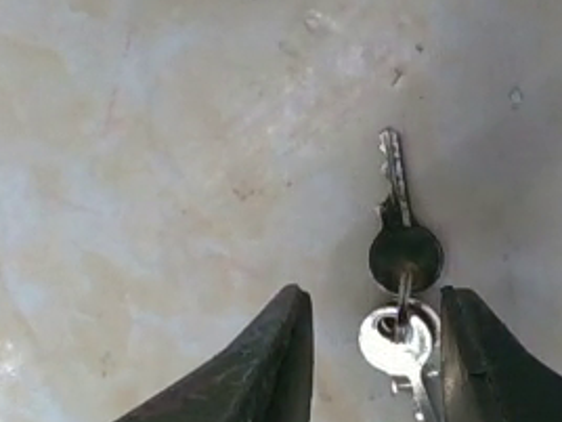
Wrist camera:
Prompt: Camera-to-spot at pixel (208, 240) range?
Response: 17.1 cm

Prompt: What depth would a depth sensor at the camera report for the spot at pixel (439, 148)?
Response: 15.5 cm

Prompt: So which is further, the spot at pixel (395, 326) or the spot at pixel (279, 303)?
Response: The spot at pixel (395, 326)

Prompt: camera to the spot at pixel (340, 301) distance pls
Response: 16.7 cm

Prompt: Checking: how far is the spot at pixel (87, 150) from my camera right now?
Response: 17.2 cm

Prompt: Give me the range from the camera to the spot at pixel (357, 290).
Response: 16.5 cm

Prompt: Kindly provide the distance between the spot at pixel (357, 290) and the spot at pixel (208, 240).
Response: 3.2 cm

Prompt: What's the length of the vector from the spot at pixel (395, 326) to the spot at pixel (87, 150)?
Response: 7.1 cm

